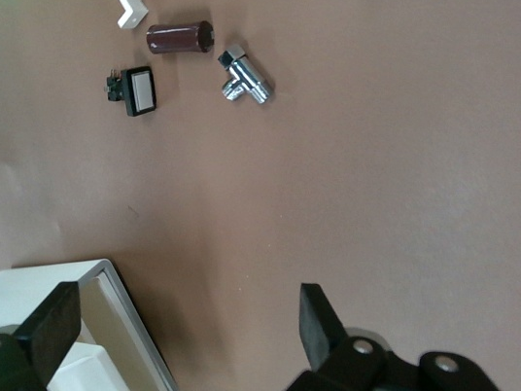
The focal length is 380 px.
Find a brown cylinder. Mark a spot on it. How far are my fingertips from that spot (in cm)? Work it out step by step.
Where the fingertips would meet: pixel (189, 304), depth ≈ 16.4 cm
Brown cylinder: pixel (178, 37), depth ≈ 35.2 cm
Forward = object depth - fingertip depth = 35.2 - 16.4 = 18.8 cm
Right of the fingertips ≈ -2.2 cm
Down from the fingertips ≈ -17.8 cm
Total distance = sqrt(forward^2 + right^2 + down^2) = sqrt(18.8^2 + (-2.2)^2 + (-17.8)^2) = 26.0 cm
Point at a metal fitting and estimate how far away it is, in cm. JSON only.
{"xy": [245, 78], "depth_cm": 34.1}
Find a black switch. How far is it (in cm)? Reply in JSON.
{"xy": [137, 89], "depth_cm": 40.2}
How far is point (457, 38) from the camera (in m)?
0.268
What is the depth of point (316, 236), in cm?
38.5
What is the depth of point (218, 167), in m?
0.417
